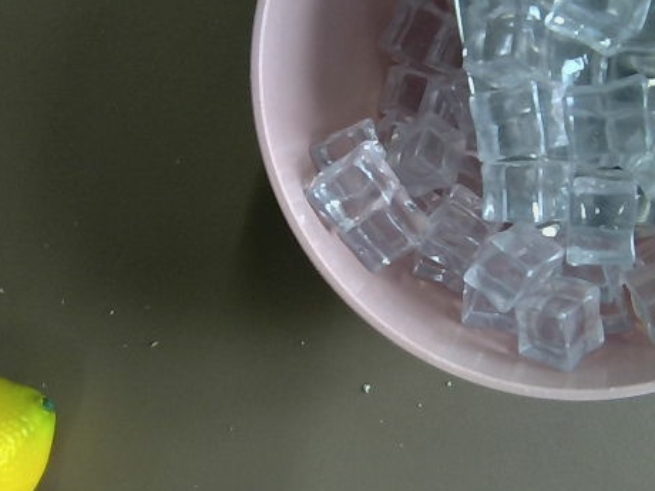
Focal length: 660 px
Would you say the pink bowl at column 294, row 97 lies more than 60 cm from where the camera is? no
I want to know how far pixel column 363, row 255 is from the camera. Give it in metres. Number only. 0.238
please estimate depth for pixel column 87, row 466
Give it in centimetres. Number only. 30.9
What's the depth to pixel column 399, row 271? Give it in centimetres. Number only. 25.4
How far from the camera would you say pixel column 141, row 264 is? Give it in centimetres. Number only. 30.7
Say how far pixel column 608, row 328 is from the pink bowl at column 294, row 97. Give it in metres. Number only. 0.137
